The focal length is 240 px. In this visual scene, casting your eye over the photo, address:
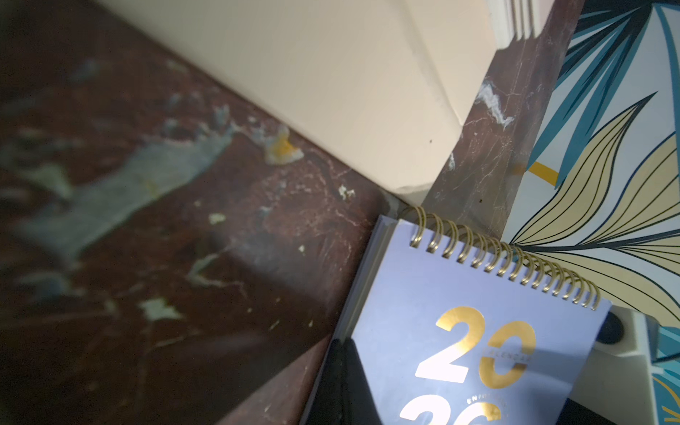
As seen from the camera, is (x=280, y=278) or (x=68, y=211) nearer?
(x=68, y=211)

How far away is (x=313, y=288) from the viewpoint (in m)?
0.09

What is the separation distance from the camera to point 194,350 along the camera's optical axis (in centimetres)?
6.2

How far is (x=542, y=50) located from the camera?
0.598 ft

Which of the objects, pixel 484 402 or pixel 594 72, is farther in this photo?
pixel 594 72

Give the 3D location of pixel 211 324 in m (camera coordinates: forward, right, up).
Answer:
(0.063, -0.033, -0.027)

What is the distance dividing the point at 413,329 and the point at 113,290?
0.343 feet

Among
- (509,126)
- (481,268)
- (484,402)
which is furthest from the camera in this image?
(509,126)

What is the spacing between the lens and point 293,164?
0.06 meters

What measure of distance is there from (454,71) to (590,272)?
16.00 inches

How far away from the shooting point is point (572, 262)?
0.34 meters

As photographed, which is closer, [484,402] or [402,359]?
[402,359]

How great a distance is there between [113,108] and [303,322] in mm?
77

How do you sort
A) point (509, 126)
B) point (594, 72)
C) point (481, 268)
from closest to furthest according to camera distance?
point (481, 268) → point (509, 126) → point (594, 72)

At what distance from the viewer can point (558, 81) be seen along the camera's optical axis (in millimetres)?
306

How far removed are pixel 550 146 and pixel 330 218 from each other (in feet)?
1.28

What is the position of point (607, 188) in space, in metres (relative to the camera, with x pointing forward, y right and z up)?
(0.297, 0.332, 0.028)

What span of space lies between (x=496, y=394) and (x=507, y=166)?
175 mm

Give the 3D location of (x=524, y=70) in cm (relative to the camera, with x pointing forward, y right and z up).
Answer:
(16.9, 13.0, 9.4)

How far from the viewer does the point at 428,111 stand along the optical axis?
8.9cm

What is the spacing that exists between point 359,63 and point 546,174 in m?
0.40

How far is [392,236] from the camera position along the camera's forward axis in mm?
95

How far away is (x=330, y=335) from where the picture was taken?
4.15 inches
